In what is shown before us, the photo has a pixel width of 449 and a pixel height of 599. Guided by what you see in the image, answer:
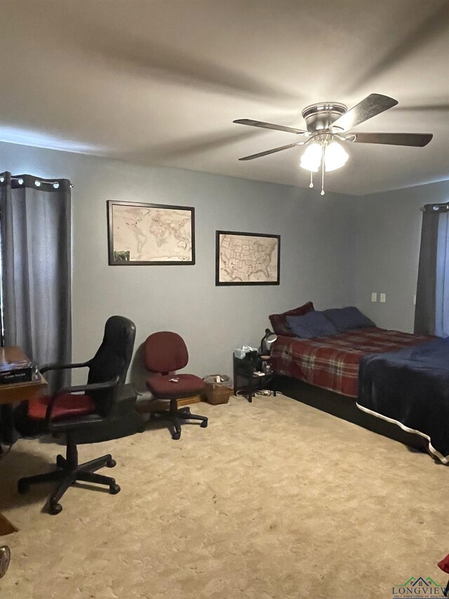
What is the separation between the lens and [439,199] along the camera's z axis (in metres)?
4.45

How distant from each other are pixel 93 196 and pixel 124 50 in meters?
1.85

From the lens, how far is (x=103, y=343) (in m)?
2.85

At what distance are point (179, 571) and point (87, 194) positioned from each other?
2.86 m

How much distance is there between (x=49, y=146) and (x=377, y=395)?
330cm

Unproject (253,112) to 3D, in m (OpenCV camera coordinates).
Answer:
(0.18, -1.14, 2.44)

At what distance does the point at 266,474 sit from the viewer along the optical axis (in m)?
2.66

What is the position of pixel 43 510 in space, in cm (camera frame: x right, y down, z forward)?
(-103, 120, 228)

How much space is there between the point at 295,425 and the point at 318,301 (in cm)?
201

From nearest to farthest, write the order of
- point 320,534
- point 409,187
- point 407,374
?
point 320,534 < point 407,374 < point 409,187

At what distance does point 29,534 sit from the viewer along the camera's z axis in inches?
81.7

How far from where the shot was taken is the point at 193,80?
2.04 m

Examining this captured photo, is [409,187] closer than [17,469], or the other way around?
[17,469]

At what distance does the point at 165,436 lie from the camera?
3250 mm

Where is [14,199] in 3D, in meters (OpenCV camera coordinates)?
(-1.61, -0.77, 3.08)

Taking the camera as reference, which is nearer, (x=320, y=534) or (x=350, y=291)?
(x=320, y=534)

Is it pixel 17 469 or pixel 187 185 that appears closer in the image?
pixel 17 469

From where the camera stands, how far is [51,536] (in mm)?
2059

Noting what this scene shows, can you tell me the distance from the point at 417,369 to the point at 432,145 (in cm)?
171

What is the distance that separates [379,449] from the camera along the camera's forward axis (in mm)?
3020

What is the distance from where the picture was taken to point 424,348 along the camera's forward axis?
3641 millimetres

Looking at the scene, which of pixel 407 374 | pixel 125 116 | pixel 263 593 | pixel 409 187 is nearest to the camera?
pixel 263 593

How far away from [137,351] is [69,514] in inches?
67.5
